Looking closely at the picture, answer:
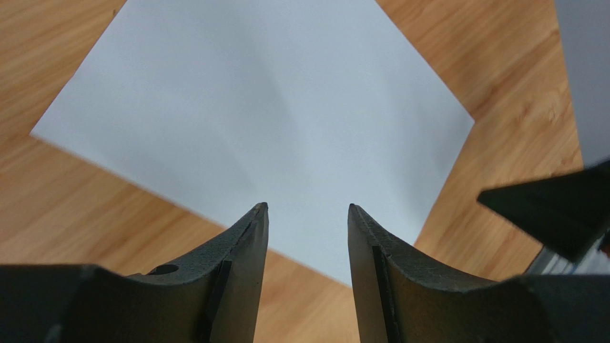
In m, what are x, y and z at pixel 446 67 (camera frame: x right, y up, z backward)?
(0.132, 0.104, -0.297)

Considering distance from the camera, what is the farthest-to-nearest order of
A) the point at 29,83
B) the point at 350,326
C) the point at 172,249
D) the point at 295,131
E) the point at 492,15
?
the point at 492,15, the point at 350,326, the point at 295,131, the point at 172,249, the point at 29,83

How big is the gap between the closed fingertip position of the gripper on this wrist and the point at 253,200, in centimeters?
8.2

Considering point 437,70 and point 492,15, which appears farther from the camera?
point 492,15

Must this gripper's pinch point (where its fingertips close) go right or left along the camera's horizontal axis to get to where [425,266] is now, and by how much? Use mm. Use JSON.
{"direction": "right", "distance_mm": 31}

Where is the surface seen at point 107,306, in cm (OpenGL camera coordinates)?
(-2.3, -1.5, -3.6)

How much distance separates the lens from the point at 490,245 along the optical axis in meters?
0.378

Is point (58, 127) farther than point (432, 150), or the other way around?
point (432, 150)

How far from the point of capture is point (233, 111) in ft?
0.677

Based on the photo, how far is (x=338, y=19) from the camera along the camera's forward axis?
0.234 meters

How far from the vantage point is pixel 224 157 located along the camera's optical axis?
208mm

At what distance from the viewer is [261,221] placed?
0.123m

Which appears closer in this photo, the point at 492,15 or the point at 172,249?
the point at 172,249

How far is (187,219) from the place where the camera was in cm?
20.1

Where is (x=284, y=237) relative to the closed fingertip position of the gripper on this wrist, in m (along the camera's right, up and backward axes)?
(-0.018, -0.029, -0.089)

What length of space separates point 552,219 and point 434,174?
0.108m

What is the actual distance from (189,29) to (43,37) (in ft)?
0.237

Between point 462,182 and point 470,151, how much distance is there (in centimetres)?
3.4

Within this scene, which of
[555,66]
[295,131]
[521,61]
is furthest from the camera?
[555,66]

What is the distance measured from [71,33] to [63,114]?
0.139 ft

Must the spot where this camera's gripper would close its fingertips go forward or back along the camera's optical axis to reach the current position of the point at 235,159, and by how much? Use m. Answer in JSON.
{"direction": "forward", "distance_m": 0.062}

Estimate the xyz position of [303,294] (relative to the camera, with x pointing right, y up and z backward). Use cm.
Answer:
(-0.5, -9.8, -25.4)

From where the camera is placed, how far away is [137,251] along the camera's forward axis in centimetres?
19.0

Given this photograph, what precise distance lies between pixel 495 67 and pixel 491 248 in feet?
0.702

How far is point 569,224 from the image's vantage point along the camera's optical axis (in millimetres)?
212

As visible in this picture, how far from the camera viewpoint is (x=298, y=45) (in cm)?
22.1

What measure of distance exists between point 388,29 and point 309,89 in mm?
92
